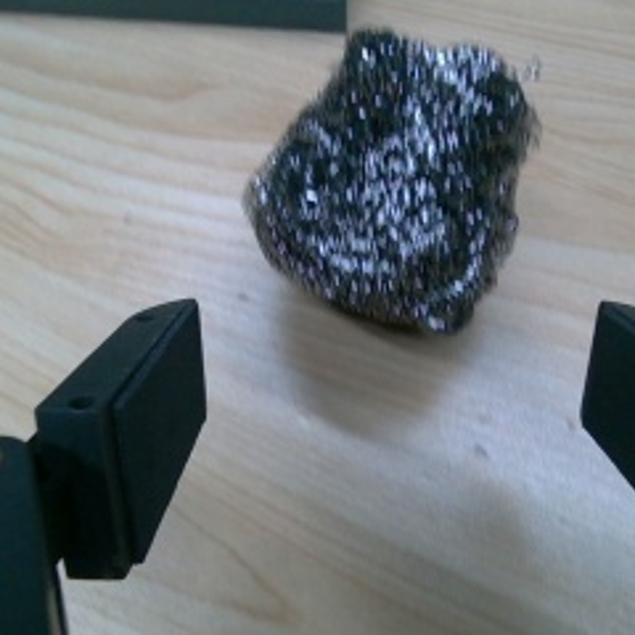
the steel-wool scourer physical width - 5.3 centimeters
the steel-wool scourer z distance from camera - 10.9 centimeters
